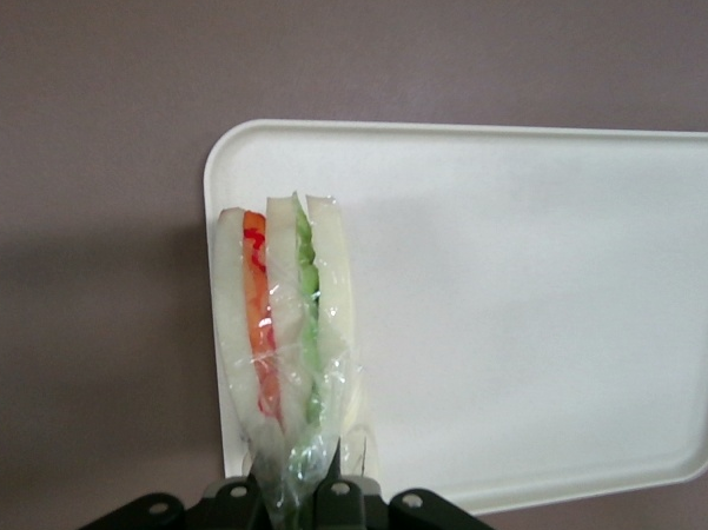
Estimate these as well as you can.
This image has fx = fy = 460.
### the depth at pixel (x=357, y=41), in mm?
It's roughly 259 mm from the lens.

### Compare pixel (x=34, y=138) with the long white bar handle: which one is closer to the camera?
I can't find the long white bar handle in this picture.

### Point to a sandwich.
(x=288, y=342)

